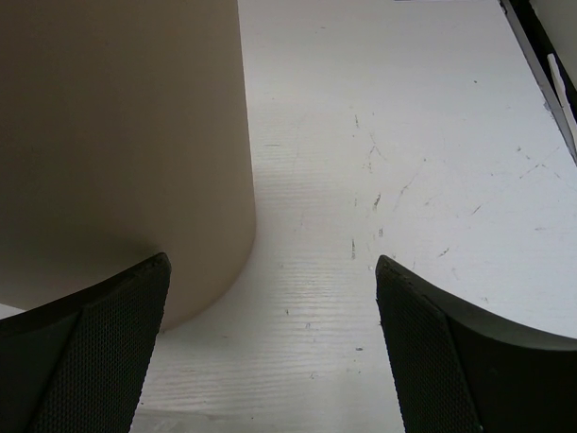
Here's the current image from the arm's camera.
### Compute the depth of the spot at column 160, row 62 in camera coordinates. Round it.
Depth: 0.09 metres.

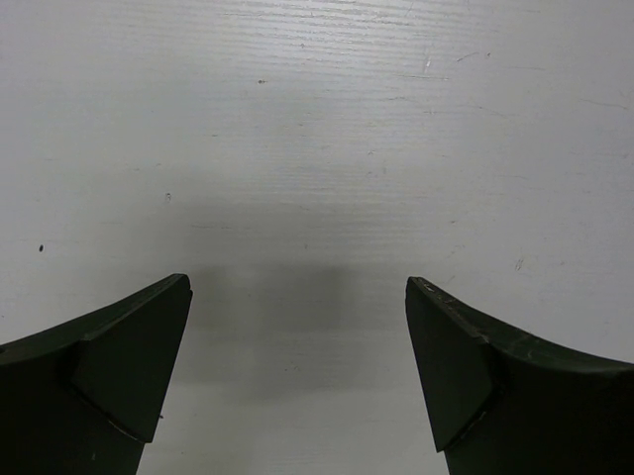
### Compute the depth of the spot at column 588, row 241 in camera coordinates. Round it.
Depth: 0.22 metres.

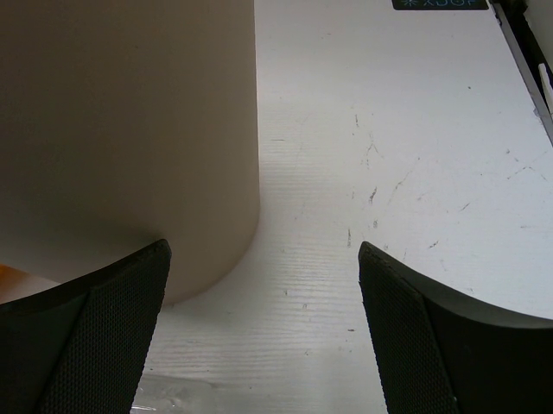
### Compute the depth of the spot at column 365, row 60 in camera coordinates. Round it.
Depth: 0.35 metres.

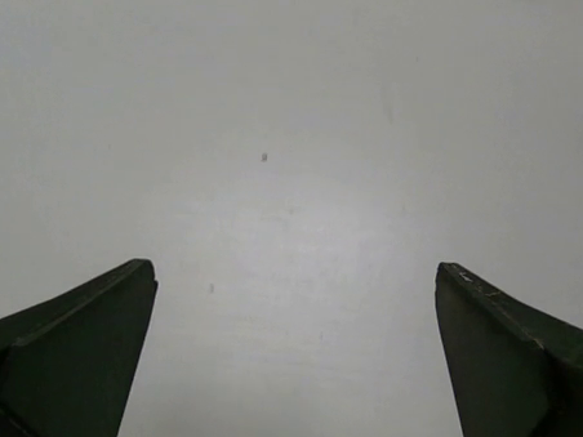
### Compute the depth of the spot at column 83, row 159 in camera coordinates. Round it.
Depth: 0.33 metres.

